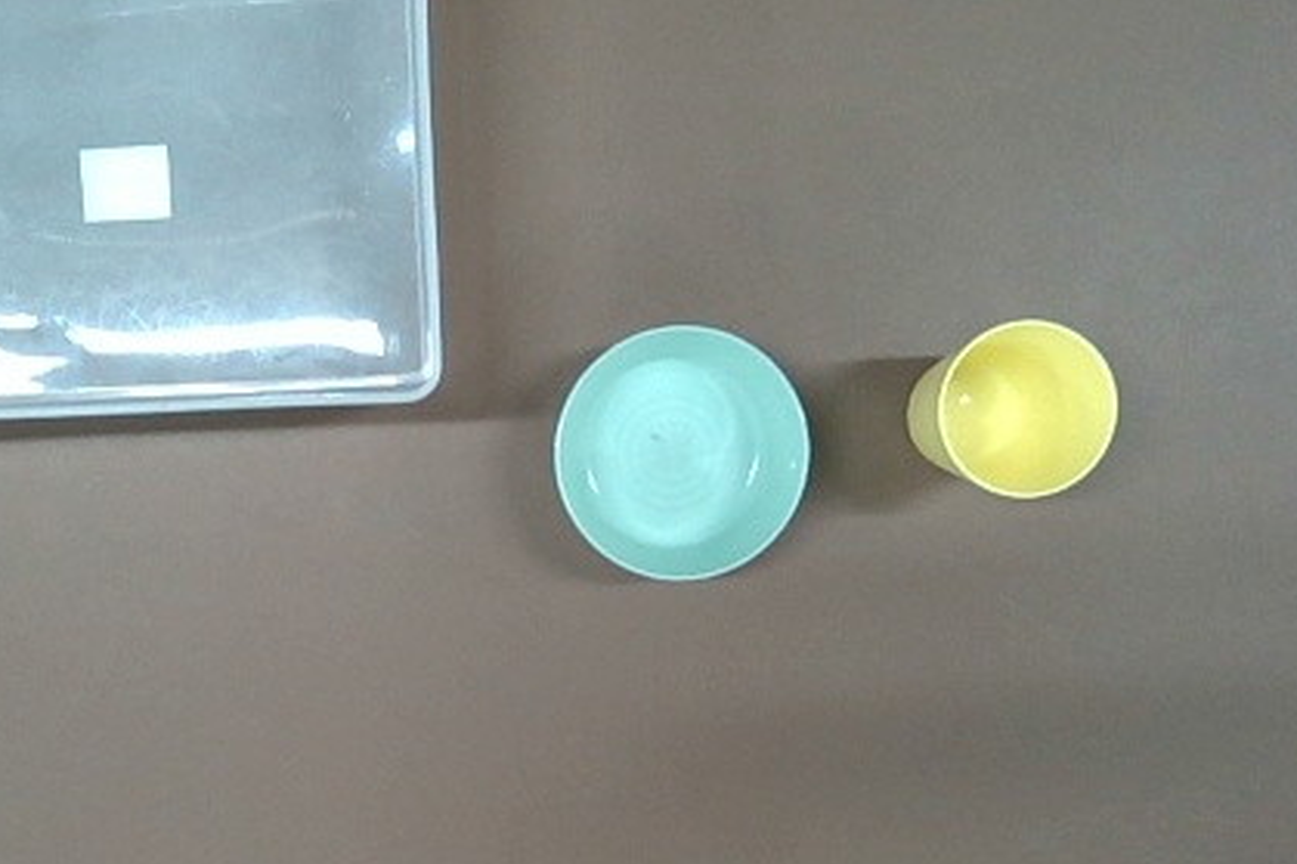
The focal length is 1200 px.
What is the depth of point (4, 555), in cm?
63.3
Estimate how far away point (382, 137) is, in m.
0.594
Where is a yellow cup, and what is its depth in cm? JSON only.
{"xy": [1010, 413], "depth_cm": 58.9}
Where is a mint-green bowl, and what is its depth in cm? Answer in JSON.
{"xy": [679, 450], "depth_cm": 60.8}
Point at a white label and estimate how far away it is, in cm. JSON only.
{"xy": [128, 187], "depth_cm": 60.3}
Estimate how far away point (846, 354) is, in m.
0.599
